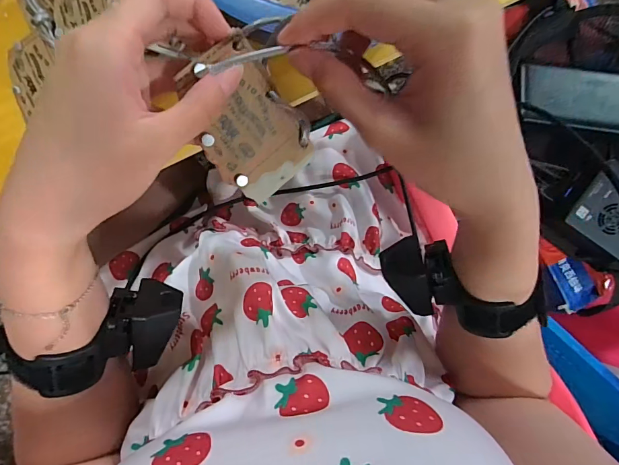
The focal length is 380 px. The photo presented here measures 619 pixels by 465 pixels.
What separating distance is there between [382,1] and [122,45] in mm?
106

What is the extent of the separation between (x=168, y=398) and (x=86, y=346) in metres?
0.070

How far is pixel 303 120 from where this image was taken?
22.5 centimetres

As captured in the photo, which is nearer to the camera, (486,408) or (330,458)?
(330,458)

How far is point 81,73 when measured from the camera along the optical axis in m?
0.153

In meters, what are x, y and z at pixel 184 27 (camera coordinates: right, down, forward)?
(-0.063, -0.103, 0.191)

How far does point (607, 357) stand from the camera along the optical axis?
0.695 metres

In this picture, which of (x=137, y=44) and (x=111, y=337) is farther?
(x=111, y=337)

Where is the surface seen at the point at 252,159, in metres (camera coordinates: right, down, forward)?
(-0.034, -0.043, 0.224)

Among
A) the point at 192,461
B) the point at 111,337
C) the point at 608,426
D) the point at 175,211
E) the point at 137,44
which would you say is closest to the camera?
the point at 137,44

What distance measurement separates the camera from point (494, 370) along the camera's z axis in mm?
274

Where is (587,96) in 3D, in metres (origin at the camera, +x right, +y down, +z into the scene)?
(0.297, -0.145, 0.406)

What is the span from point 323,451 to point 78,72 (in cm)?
19.8

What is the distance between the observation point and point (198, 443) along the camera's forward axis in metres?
0.198

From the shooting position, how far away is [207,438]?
20.0 centimetres

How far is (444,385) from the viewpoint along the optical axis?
29.1cm

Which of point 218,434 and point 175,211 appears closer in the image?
point 218,434

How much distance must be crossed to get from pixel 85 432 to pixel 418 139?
0.934 ft

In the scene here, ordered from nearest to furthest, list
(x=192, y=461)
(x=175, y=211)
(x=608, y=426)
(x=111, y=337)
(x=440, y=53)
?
1. (x=440, y=53)
2. (x=192, y=461)
3. (x=111, y=337)
4. (x=175, y=211)
5. (x=608, y=426)

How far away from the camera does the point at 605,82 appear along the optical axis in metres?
0.406

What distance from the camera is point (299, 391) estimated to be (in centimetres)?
22.8

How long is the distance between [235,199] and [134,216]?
0.115m

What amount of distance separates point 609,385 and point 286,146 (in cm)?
71.3
